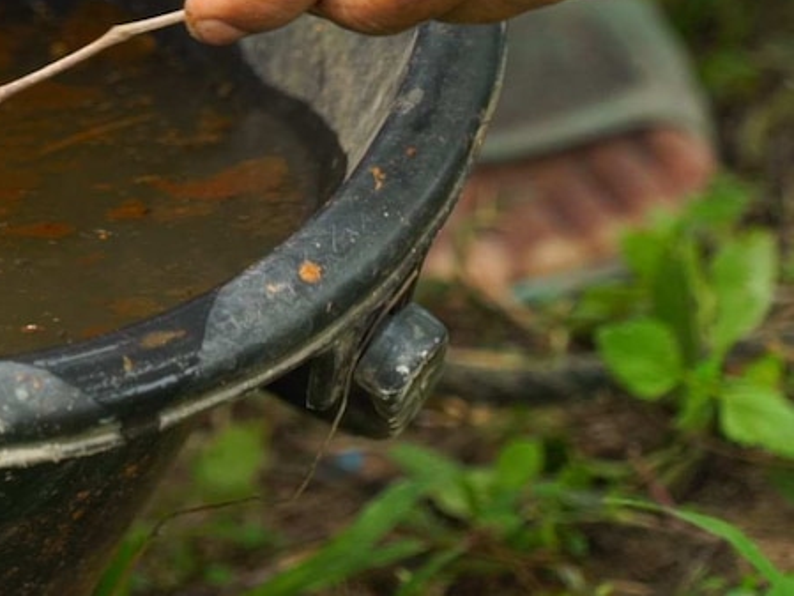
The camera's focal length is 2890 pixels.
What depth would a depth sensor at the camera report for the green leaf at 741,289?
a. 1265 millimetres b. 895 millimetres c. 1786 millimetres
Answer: b
